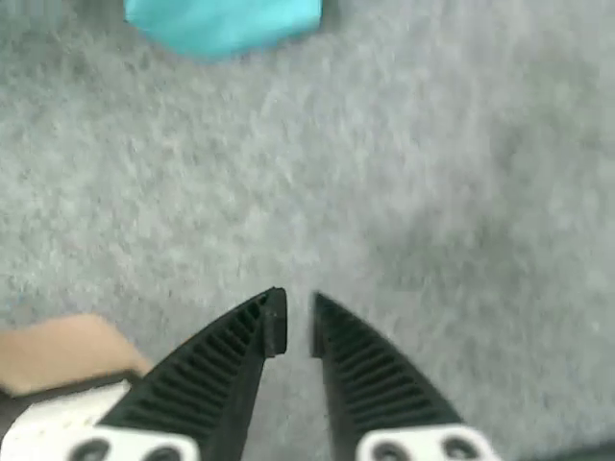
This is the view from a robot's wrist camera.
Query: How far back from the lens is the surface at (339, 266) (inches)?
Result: Around 9in.
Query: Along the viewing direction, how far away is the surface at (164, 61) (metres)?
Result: Around 0.19m.
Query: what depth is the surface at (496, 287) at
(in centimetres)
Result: Around 23cm.
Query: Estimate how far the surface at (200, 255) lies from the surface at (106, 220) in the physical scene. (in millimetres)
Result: Around 45mm.
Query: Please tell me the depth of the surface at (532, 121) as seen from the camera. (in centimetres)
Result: Around 21cm.
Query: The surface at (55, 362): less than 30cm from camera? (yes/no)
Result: Yes.
